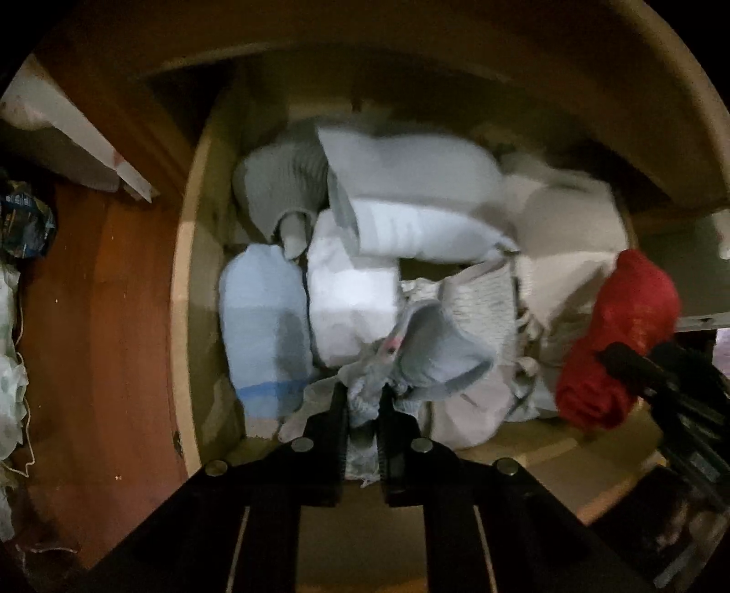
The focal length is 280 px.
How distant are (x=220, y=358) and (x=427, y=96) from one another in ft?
0.847

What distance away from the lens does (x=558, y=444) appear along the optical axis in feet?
0.477

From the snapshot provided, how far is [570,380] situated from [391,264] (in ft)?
0.437

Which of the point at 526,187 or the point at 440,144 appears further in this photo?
the point at 526,187

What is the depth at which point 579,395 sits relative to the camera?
12.7 cm

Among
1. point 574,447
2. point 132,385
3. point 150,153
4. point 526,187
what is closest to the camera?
point 150,153

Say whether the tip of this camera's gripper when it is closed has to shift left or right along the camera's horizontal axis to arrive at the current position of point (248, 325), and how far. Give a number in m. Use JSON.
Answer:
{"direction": "left", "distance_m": 0.061}

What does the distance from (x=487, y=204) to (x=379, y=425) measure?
0.433 ft

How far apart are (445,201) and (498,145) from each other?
181 millimetres

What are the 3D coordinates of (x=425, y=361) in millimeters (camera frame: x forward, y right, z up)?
(112, 27, -20)

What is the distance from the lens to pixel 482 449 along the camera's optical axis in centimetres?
16.0

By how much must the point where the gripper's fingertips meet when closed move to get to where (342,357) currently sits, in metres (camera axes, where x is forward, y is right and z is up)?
(0.030, -0.010, 0.010)

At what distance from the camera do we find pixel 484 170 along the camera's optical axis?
5.59 inches

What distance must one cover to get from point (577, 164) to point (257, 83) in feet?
1.104

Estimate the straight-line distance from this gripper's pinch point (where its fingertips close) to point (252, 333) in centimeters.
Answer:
6.5

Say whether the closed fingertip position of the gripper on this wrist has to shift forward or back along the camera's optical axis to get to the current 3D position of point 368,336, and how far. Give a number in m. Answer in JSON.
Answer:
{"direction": "forward", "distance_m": 0.030}

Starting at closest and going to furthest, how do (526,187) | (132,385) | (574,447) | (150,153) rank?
(150,153) → (574,447) → (526,187) → (132,385)

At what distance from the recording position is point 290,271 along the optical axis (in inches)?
6.30

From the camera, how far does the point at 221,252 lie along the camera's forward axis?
157 millimetres

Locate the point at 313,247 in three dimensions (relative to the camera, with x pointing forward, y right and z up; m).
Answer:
(0.158, -0.027, 0.038)

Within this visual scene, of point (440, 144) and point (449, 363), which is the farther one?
point (440, 144)

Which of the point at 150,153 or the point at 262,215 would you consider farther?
the point at 262,215

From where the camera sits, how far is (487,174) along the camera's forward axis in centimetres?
14.3

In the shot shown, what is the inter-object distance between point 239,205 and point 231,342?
0.104 meters

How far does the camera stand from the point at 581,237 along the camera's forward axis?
0.532ft

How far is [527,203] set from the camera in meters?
0.181

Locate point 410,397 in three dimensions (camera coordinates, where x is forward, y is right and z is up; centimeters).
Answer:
(12.1, 2.2, -3.7)
